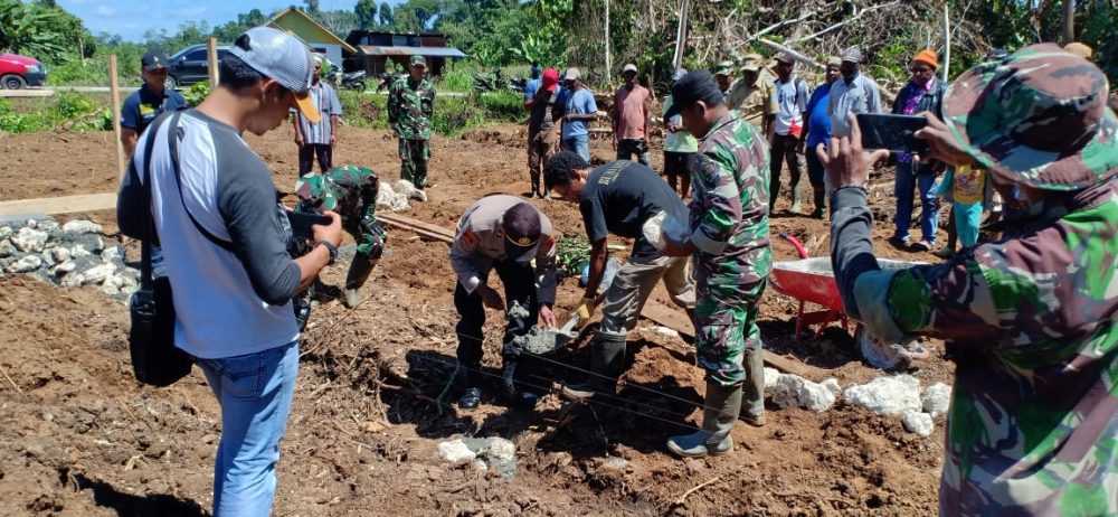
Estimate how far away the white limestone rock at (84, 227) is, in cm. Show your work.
Endpoints: (61, 227), (102, 227)
Actual size ≈ 41.5 cm
Apparent size = 102 − 61 = 41 px
Focal length ≈ 770 px
Distance = focal length × actual size / apparent size = 770 × 41.5 / 41 = 779.4 cm
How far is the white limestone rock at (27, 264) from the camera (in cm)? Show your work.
Endpoints: (6, 267), (44, 262)
Actual size ≈ 32.7 cm
Apparent size = √((44 − 6)² + (267 − 262)²) = 38 px
Distance = focal length × actual size / apparent size = 770 × 32.7 / 38 = 662.6 cm
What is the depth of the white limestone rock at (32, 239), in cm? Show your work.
Endpoints: (10, 238), (48, 238)
Actual size ≈ 33.5 cm
Apparent size = 48 − 10 = 38 px
Distance = focal length × actual size / apparent size = 770 × 33.5 / 38 = 678.8 cm
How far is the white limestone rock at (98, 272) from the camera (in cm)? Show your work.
Endpoints: (83, 280), (115, 265)
Actual size ≈ 30.7 cm
Apparent size = √((115 − 83)² + (280 − 265)²) = 35 px
Distance = focal length × actual size / apparent size = 770 × 30.7 / 35 = 675.4 cm
